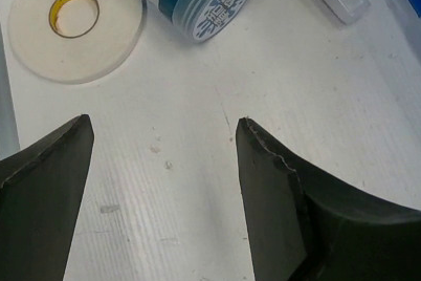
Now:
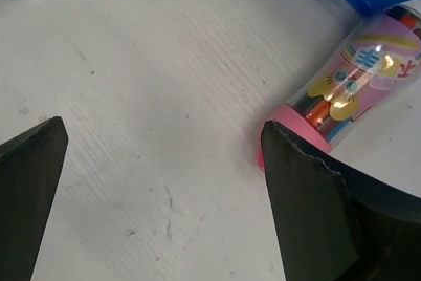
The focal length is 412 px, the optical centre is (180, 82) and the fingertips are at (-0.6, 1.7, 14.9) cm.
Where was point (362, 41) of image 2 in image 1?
out of view
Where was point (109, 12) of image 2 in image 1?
[266, 91]
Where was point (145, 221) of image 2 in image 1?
out of view
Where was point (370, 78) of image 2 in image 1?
out of view
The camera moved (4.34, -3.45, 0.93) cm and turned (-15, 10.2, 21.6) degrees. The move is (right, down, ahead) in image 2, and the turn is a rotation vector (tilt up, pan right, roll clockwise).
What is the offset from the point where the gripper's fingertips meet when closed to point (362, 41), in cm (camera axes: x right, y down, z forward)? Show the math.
In image 1: out of view, so can't triangulate
Estimated depth ~ 25.1 cm
Right of the camera = (x - centre x) * depth / focal length = (362 - 180) * 25.1 / 412 = 11.1 cm
Down from the camera = (y - centre y) * depth / focal length = (41 - 82) * 25.1 / 412 = -2.5 cm
From the fingertips = (right, down, depth) - fingertips = (11.1, -2.5, 25.1) - (-0.6, 1.7, 14.9) = (11.7, -4.2, 10.2) cm
Would the fingertips close on that exact spot? no
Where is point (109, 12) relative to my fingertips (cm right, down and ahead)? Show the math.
In image 1: (266, 91)
Lens distortion: small
With the camera's turn undone = (266, 91) rotated by (15, -10.2, -21.6) degrees = (171, -35)
Disparity in x = 171 - 109 = 62 px
Pixels from centre = 171 - 180 = -9 px
Depth = (focal length * move right - pixels from centre * move ahead) / disparity = (412 * 4.34 - (-9) * 0.93) / 62 = (1788.08 - (-8.37)) / 62 = 1796.45 / 62 = 29.0 cm
Right of the camera = (x - centre x) * depth / focal length = (109 - 180) * 29.0 / 412 = -5.0 cm
Down from the camera = (y - centre y) * depth / focal length = (12 - 82) * 29.0 / 412 = -4.9 cm
From the fingertips = (right, down, depth) - fingertips = (-5.0, -4.9, 29.0) - (-0.6, 1.7, 14.9) = (-4.4, -6.6, 14.1) cm
Would the fingertips close on that exact spot? no
